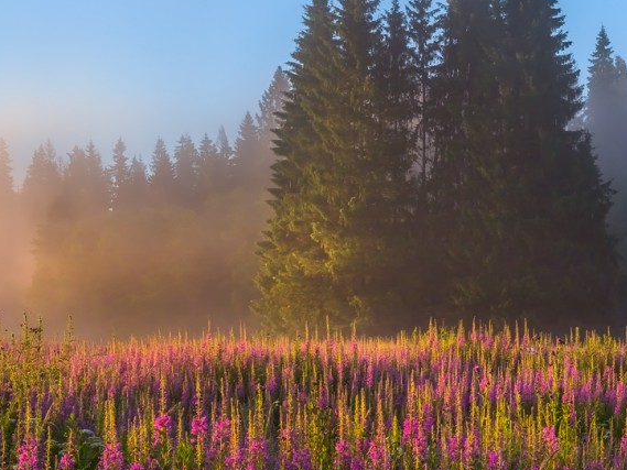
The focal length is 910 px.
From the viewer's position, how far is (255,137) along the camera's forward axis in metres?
65.2

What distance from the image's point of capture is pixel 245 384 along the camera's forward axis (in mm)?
9528

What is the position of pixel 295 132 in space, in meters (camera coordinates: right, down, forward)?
(-0.73, -4.24, 37.73)

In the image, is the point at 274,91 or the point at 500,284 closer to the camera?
the point at 500,284

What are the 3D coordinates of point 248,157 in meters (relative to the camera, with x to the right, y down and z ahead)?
(-4.57, -5.41, 63.88)

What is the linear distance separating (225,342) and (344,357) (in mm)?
1869

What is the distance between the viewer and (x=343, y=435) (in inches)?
225

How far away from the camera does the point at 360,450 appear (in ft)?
17.7

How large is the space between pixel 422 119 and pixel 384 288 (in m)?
7.68

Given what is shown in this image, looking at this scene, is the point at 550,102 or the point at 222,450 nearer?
the point at 222,450

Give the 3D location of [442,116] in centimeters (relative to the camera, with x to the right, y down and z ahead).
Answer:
(511, -471, 3610)

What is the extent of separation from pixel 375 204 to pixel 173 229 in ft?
76.1

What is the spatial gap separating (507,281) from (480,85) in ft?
26.7

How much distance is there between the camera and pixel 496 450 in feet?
16.4

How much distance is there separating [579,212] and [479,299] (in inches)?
197

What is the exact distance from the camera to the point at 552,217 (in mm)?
32578

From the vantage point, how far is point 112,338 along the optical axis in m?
11.2

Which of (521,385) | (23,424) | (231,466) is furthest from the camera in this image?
(521,385)

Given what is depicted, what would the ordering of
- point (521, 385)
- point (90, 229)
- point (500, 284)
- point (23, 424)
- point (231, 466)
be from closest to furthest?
point (231, 466), point (23, 424), point (521, 385), point (500, 284), point (90, 229)

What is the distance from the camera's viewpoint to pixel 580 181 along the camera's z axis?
33.4 m

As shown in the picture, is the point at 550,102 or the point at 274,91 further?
the point at 274,91

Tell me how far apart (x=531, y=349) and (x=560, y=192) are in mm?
22037

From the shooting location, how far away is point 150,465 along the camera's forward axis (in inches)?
199
